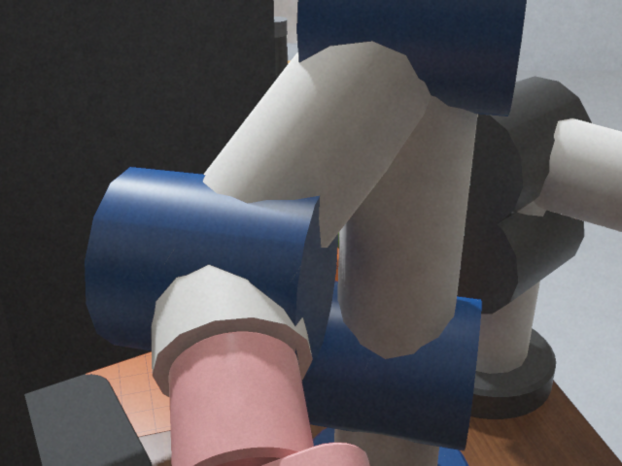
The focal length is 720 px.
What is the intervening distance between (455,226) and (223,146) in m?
0.23

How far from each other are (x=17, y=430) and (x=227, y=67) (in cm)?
33.4

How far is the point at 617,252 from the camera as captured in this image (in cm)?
235.9

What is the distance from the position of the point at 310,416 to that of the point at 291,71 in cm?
24.1

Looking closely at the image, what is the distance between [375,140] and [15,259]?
310 mm

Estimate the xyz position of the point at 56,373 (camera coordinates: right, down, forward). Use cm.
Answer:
(-21.2, 11.7, 60.2)

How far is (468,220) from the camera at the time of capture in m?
0.60

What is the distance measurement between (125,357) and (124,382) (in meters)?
0.10

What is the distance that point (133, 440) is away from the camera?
640mm

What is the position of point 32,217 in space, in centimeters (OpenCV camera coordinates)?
(-20.7, -1.1, 53.5)

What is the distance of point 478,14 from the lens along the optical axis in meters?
0.36

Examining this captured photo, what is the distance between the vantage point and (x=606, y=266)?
228.4 centimetres

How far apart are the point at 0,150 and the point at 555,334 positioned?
5.730 ft

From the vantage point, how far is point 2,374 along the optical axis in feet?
1.79

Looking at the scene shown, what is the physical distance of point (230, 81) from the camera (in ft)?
1.88

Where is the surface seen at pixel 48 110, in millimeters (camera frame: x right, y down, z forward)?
(-186, -87, 509)

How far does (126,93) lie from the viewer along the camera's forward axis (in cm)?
53.3

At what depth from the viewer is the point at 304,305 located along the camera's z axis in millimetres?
375
